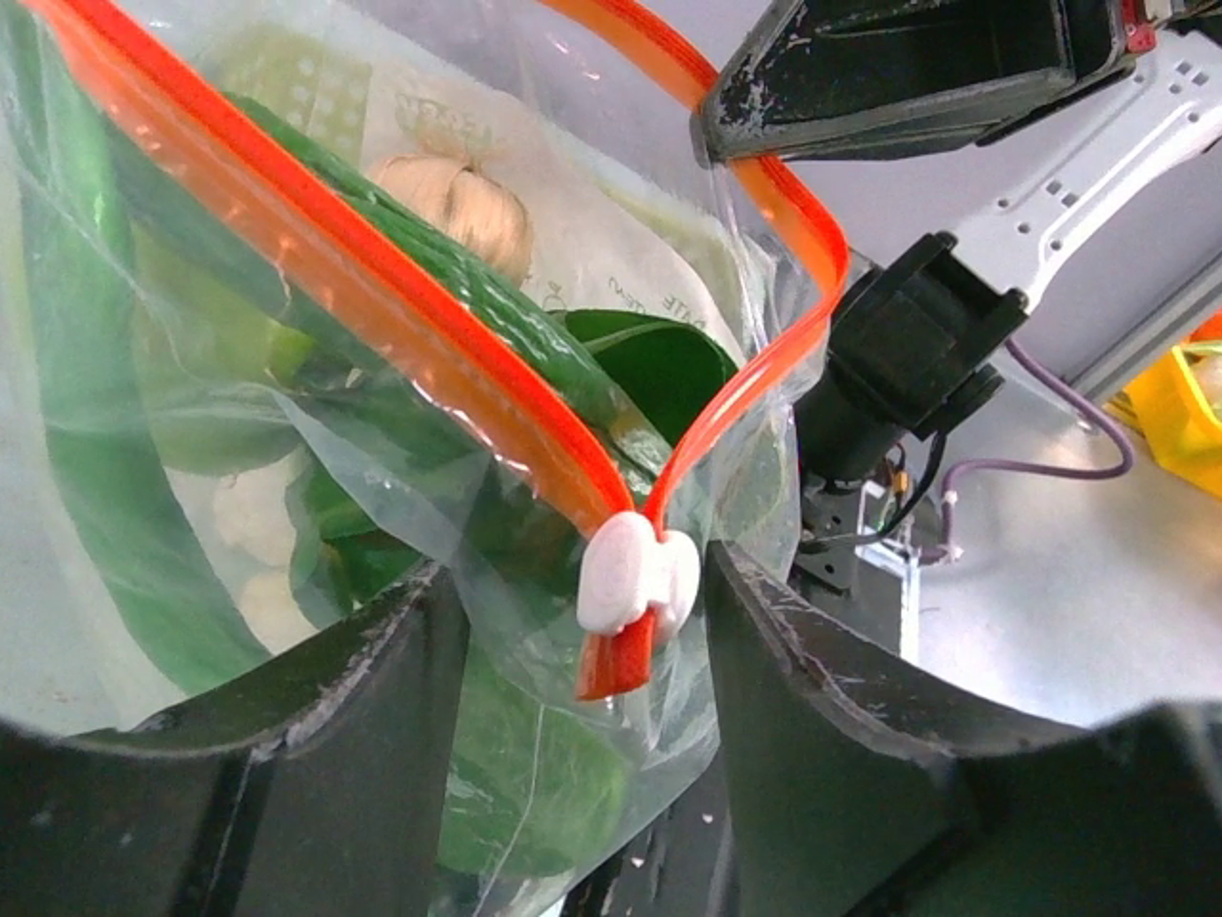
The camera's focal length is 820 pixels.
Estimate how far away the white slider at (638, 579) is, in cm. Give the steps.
True size ≈ 1.4 cm
Opposite edges: (634, 621), (646, 518)
Size in pixels = √((646 − 634)² + (621 − 518)²) = 104 px
Distance = focal length × true size ÷ size in pixels = 820 × 1.4 ÷ 104 = 11.0 cm
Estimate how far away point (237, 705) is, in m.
0.078
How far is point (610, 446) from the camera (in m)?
0.136
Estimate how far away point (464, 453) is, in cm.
12.7
